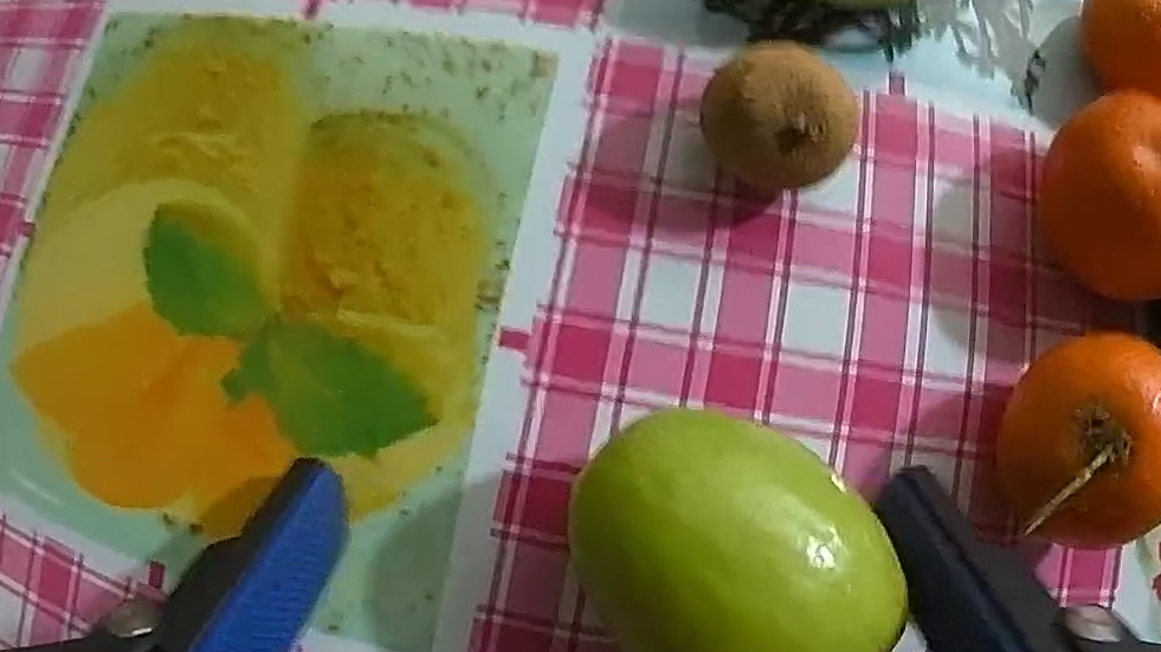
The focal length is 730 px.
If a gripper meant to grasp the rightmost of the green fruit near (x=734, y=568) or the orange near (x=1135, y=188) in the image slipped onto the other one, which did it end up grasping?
the green fruit
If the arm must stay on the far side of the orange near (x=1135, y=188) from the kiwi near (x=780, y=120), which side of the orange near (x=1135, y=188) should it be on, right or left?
right
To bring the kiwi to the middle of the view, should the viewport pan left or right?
right
